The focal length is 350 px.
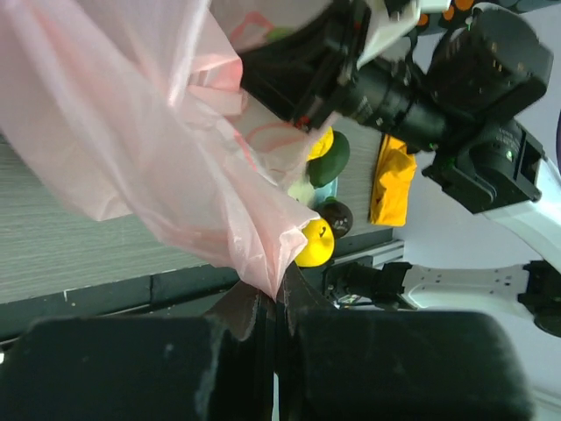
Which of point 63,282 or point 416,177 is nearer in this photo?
point 63,282

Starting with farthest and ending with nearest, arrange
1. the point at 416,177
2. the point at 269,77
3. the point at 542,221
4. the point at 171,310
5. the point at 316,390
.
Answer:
1. the point at 416,177
2. the point at 171,310
3. the point at 542,221
4. the point at 269,77
5. the point at 316,390

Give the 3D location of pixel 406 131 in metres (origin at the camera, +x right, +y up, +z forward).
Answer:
(0.108, 0.070, 0.296)

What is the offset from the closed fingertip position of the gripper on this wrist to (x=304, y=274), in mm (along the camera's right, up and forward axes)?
(44, -90, 455)

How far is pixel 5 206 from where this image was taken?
271mm

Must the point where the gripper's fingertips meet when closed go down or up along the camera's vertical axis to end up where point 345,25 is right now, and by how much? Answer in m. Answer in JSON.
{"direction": "up", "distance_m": 0.155}

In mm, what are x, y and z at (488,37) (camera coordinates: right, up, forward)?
(138, 117, 226)

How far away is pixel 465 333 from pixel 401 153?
773mm

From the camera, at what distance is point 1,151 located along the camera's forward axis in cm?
26.5

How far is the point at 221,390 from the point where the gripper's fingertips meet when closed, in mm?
112

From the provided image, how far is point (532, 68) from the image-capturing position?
0.755 feet

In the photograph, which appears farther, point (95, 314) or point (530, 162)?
point (95, 314)

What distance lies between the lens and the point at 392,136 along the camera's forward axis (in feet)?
1.005

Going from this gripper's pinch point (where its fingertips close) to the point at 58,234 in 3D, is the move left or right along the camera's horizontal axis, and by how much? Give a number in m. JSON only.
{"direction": "left", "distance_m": 0.194}

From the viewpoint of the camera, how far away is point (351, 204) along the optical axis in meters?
0.711

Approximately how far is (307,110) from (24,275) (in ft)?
0.899

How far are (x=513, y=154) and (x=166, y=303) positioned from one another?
383 millimetres

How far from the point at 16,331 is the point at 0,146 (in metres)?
0.156

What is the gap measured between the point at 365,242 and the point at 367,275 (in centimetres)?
16.4

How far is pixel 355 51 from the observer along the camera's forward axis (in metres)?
0.243

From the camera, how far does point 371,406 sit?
0.095ft

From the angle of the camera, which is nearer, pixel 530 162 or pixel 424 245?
pixel 530 162

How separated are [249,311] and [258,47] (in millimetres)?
263

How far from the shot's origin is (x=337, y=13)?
0.255 meters

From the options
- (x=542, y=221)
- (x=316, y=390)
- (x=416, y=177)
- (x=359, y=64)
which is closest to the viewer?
(x=316, y=390)

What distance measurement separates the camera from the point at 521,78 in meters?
0.229

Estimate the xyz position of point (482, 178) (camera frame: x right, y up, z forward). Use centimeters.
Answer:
(17.0, 2.9, 28.9)
